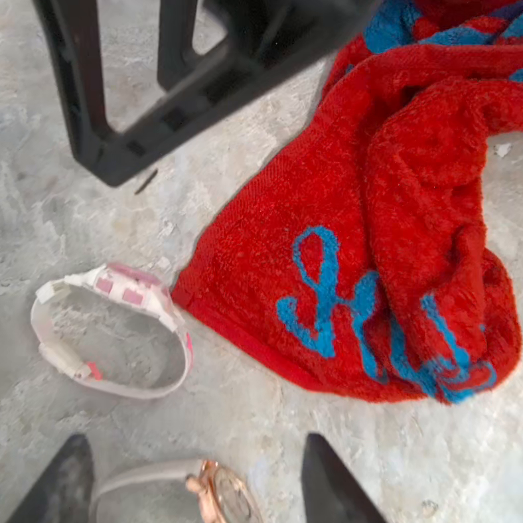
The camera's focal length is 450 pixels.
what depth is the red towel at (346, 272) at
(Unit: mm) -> That's 193 mm.
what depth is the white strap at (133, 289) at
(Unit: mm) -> That's 191 mm.
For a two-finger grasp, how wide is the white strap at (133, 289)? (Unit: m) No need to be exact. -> About 0.06 m.
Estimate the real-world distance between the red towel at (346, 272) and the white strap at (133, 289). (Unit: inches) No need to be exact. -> Somewhere around 4 in.
